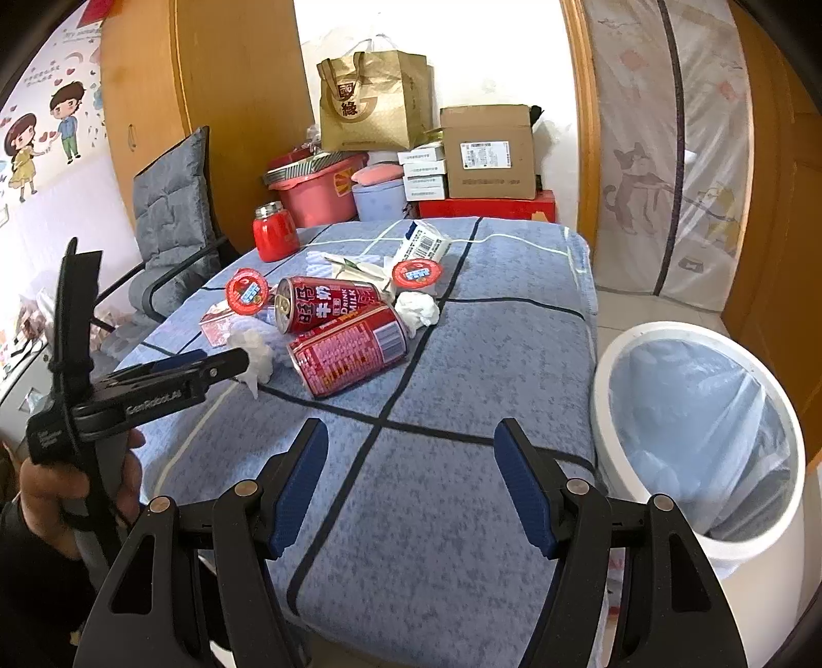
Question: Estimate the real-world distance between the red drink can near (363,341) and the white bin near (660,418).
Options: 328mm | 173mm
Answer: 328mm

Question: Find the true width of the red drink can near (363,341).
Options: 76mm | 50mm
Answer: 50mm

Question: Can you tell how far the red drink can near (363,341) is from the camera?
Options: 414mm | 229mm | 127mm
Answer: 229mm

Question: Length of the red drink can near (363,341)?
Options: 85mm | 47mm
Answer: 85mm

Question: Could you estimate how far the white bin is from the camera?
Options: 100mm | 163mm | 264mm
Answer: 264mm

